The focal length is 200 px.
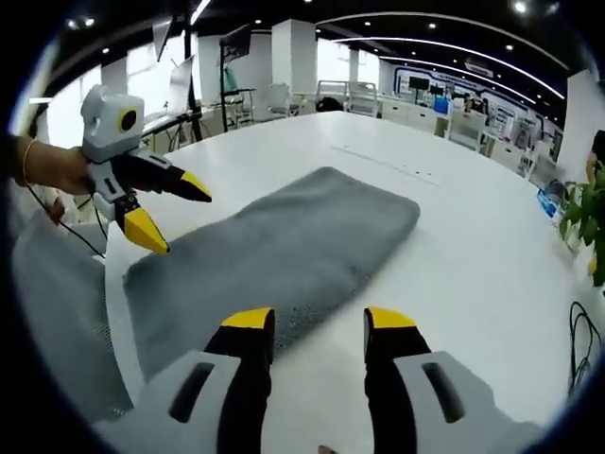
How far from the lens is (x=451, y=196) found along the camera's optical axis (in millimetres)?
329

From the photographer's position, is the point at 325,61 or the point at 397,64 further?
the point at 397,64

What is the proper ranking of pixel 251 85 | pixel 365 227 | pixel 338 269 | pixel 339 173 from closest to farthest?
pixel 338 269 < pixel 365 227 < pixel 339 173 < pixel 251 85

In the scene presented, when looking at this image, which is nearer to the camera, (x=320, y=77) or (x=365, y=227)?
(x=365, y=227)

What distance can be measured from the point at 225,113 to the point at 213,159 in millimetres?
1568

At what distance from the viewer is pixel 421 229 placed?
25.3 cm

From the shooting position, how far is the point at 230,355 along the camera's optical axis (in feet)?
0.20

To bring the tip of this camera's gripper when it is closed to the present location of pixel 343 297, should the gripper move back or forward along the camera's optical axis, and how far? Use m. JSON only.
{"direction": "forward", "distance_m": 0.045}

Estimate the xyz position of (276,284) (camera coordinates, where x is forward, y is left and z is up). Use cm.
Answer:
(18.6, 3.5, -6.0)

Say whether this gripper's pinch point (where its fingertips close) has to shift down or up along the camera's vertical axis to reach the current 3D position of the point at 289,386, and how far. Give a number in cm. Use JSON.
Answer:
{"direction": "down", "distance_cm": 6.9}

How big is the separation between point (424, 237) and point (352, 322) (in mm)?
155

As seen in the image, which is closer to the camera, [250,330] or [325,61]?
[250,330]

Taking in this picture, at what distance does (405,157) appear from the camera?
47.4cm

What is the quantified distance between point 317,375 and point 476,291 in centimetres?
19.8

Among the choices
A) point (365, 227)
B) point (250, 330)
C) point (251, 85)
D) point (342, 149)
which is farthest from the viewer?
point (251, 85)

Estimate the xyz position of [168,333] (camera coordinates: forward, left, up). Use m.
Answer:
(0.124, 0.129, -0.100)

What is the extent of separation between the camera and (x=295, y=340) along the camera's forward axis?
143mm

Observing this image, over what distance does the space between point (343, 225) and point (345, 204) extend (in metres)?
0.04

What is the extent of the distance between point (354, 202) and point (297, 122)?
25.17 inches

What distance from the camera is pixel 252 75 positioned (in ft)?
12.36

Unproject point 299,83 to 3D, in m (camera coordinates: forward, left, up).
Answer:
(3.785, 0.313, 3.130)

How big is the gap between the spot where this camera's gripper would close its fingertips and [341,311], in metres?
0.05

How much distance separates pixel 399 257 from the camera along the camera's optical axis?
8.45 inches

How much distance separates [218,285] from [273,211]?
0.13 meters

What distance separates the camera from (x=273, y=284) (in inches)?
7.33

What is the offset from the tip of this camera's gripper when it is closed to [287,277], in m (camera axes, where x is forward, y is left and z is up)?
(0.065, 0.036, 0.000)

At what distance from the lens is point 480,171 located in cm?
46.5
